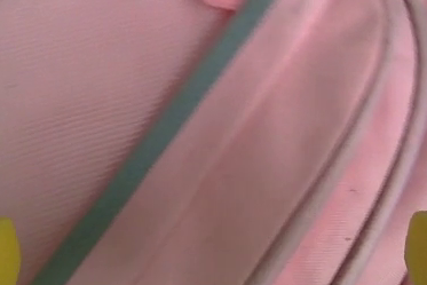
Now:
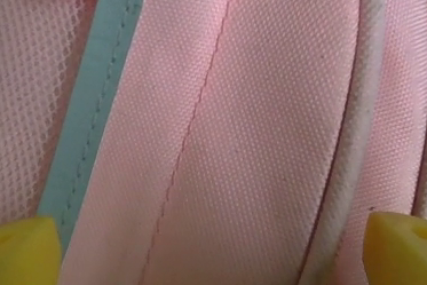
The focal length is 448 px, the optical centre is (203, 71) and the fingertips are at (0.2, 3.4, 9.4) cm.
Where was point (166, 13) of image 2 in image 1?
[272, 32]
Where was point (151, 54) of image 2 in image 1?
[257, 51]
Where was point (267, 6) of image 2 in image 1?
[327, 43]
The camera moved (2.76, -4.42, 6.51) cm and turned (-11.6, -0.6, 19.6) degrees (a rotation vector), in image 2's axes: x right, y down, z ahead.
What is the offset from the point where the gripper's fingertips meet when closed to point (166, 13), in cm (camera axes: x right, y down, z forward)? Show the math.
Match in image 1: (272, 32)
Lens distortion: small
Without the rotation = (272, 32) rotated by (11.6, 0.6, -19.6) degrees = (246, -84)
Parallax in y = -84 - 13 = -97 px
Pixels from centre = -84 - 71 = -155 px
Depth = (focal length × move down - pixels from centre × move ahead) / parallax = (448 × (-4.42) - (-155) × 6.51) / (-97) = (-1980.16 - (-1009.05)) / (-97) = -971.11 / (-97) = 10.0 cm
Right of the camera = (x - centre x) × depth / focal length = (166 - 203) × 10.0 / 448 = -0.8 cm
Down from the camera = (y - centre y) × depth / focal length = (13 - 71) × 10.0 / 448 = -1.3 cm
Offset = (right, down, depth) - fingertips = (-0.8, -1.3, 10.0) - (0.2, 3.4, 9.4) = (-1.0, -4.7, 0.6) cm
Between the fingers? no
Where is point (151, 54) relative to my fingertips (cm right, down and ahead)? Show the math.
Match in image 1: (257, 51)
Lens distortion: small
Without the rotation = (257, 51) rotated by (11.6, 0.6, -19.6) degrees = (238, -59)
Parallax in y = -59 - 54 = -113 px
Pixels from centre = -59 - 71 = -130 px
Depth = (focal length × move down - pixels from centre × move ahead) / parallax = (448 × (-4.42) - (-130) × 6.51) / (-113) = (-1980.16 - (-846.3)) / (-113) = -1133.86 / (-113) = 10.0 cm
Right of the camera = (x - centre x) × depth / focal length = (151 - 203) × 10.0 / 448 = -1.2 cm
Down from the camera = (y - centre y) × depth / focal length = (54 - 71) × 10.0 / 448 = -0.4 cm
Offset = (right, down, depth) - fingertips = (-1.2, -0.4, 10.0) - (0.2, 3.4, 9.4) = (-1.4, -3.8, 0.6) cm
Between the fingers? no
